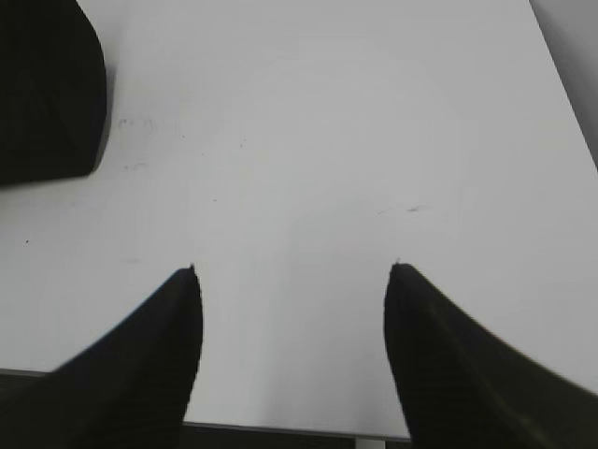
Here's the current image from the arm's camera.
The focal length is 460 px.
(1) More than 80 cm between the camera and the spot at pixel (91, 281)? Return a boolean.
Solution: False
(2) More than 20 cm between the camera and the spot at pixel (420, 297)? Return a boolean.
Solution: False
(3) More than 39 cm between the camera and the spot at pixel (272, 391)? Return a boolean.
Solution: False
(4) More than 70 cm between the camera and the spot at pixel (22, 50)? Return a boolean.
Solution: False
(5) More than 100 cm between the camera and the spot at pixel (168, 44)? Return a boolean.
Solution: False
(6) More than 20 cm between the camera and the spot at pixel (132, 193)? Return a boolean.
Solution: True
